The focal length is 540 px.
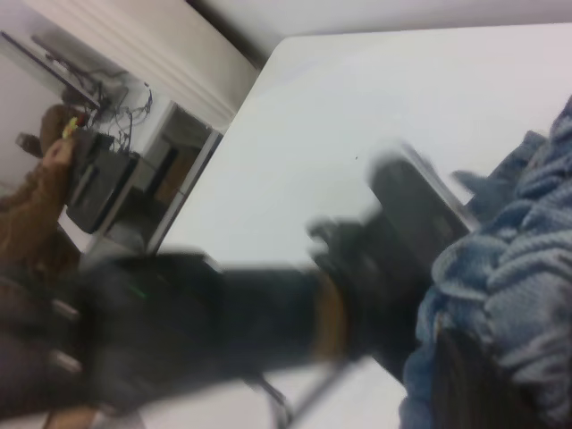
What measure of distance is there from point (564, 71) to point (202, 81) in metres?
0.641

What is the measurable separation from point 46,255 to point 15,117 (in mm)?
690

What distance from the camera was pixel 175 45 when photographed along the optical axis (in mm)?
930

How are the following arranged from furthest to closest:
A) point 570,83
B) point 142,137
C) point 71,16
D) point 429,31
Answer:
1. point 142,137
2. point 71,16
3. point 429,31
4. point 570,83

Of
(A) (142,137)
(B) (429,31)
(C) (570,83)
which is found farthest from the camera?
(A) (142,137)

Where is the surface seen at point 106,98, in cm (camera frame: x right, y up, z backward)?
(-67.4, 46.5, -211.4)

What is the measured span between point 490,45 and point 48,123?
2.047 m

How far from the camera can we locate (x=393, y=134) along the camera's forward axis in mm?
580

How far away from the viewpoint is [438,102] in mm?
551

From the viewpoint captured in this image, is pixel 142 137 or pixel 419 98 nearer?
pixel 419 98

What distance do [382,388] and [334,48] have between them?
49.0 cm

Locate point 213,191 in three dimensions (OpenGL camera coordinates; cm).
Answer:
(-10.5, 4.2, -83.8)

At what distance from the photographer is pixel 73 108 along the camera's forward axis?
2.251 metres

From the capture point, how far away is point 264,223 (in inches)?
27.14

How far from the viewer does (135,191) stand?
164.0 centimetres

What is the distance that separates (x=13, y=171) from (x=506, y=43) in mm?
2158

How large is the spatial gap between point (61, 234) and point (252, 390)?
149.9cm

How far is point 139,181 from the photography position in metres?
1.638

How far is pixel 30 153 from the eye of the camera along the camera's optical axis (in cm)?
226.1

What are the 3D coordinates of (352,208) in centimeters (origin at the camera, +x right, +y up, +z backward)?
(7.5, 1.1, -57.4)

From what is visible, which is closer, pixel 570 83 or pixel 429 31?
pixel 570 83

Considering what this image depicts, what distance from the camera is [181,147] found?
168.3 cm

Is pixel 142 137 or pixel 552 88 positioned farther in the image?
pixel 142 137
